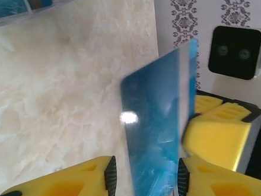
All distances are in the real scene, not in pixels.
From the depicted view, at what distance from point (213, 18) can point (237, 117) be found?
1.729 ft

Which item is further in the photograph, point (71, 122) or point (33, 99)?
point (71, 122)

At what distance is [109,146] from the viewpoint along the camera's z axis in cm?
39.3

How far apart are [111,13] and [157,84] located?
0.329m

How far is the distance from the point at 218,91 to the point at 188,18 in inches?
18.19

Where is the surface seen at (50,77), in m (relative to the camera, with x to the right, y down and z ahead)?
(-0.089, -0.023, 0.265)

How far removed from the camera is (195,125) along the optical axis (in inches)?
4.96

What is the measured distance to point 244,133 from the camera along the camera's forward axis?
129mm

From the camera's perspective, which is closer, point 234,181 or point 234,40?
point 234,181

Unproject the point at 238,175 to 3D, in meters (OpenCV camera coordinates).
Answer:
(0.034, 0.024, 0.073)

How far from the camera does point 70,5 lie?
0.964 ft

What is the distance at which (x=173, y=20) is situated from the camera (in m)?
0.630

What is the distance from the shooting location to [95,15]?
34.6cm

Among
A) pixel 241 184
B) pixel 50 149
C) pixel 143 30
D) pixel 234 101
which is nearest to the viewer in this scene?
pixel 241 184

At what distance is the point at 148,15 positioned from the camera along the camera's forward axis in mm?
560

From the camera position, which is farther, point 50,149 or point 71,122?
point 71,122

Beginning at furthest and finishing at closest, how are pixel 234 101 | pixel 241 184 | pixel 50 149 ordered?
pixel 50 149 → pixel 234 101 → pixel 241 184

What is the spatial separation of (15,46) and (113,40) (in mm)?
201

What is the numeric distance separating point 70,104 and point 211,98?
7.29 inches

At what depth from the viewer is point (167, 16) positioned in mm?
633

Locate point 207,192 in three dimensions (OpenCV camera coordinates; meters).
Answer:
(0.021, 0.026, 0.064)

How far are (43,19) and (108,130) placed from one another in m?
0.202

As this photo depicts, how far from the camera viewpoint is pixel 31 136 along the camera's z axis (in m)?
0.244
